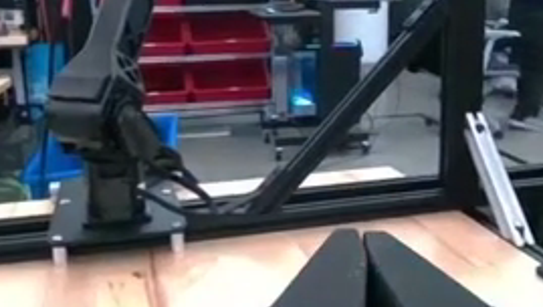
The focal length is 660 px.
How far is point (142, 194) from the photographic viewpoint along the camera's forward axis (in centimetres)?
65.2

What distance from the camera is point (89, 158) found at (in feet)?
2.02

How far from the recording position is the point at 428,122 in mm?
4109

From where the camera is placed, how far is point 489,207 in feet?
2.29

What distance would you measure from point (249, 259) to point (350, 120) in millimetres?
178

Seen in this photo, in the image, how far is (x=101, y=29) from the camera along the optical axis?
62.5 centimetres

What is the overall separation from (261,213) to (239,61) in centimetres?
336.4

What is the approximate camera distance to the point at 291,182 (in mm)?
661

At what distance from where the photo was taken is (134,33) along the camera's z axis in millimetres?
635

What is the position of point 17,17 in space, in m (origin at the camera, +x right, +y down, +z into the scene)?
(-1.362, -0.733, 3.574)

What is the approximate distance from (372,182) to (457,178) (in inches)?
3.79

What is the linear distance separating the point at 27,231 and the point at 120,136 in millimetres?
135

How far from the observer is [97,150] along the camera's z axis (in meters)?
0.60

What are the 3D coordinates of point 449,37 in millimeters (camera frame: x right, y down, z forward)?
(183, -119, 662)

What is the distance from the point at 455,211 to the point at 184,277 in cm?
30.9

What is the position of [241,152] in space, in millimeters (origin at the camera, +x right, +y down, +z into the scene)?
(-157, -5, 3537)

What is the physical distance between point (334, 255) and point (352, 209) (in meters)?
0.59

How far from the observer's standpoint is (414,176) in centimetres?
75.2
